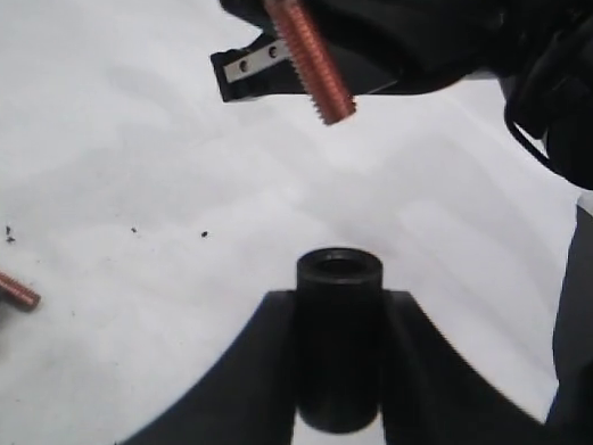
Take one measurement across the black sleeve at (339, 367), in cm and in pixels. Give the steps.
True size: about 3.5 cm
Opposite edges: (339, 248), (339, 434)
Size in the image = 434 - 248 = 186 px
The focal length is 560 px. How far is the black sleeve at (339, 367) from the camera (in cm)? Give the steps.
Depth = focal length * true size / size in the image = 560 * 3.5 / 186 = 10.5 cm
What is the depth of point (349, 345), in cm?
10.2
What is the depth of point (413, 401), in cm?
8.0
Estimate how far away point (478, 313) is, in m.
0.418
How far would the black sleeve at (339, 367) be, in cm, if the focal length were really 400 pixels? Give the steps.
Depth = focal length * true size / size in the image = 400 * 3.5 / 186 = 7.5 cm
